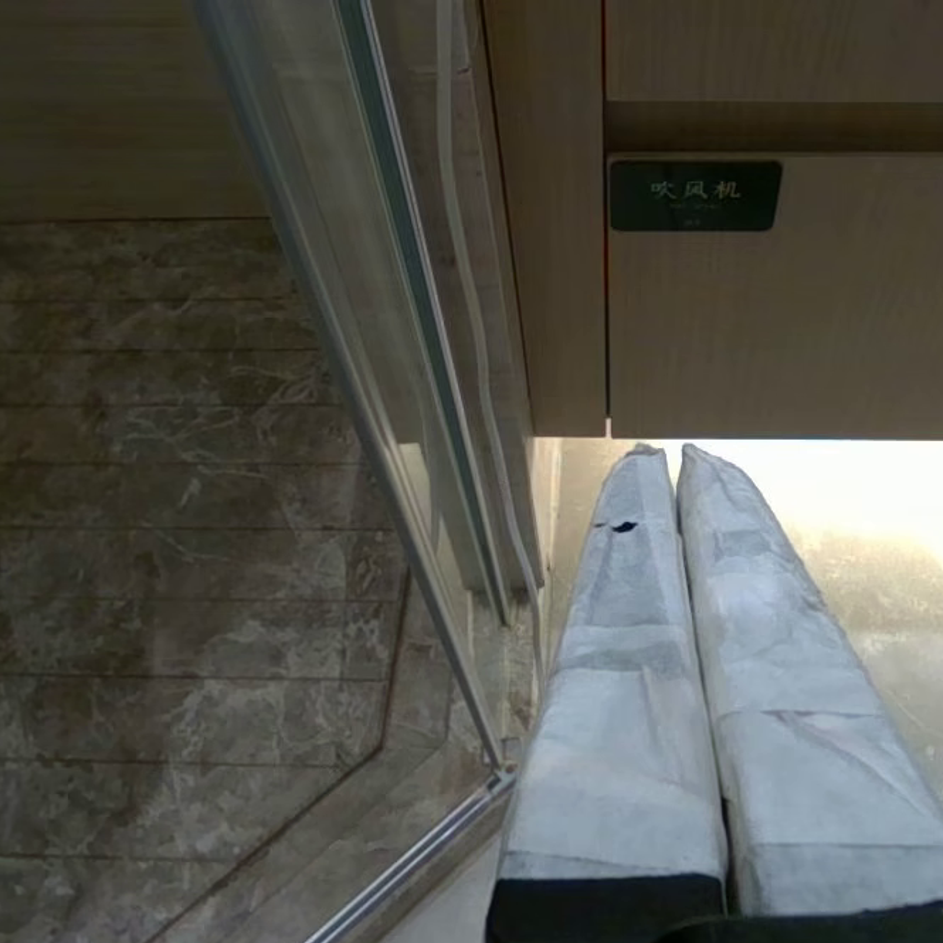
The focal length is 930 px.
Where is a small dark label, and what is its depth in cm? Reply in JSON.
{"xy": [668, 193], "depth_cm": 51.2}
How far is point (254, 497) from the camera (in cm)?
87.7
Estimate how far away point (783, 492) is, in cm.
89.3
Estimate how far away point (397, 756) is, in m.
0.74
